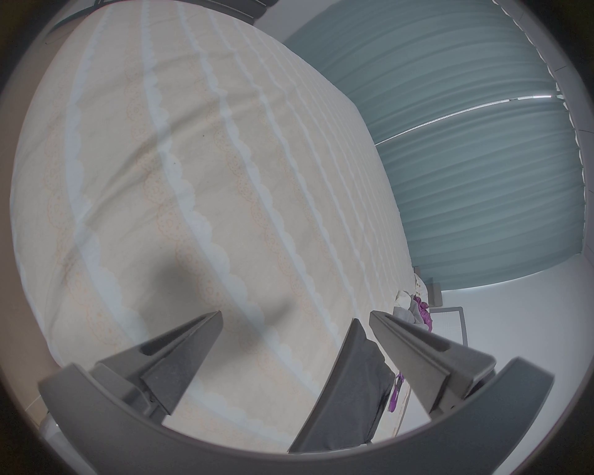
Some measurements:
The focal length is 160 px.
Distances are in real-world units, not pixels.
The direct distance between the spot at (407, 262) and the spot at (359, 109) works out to 1.35 meters.
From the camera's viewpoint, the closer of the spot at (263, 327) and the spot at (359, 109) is the spot at (263, 327).
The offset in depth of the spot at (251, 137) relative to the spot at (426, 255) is -1.20 meters.
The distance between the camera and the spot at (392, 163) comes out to 1.22 meters.
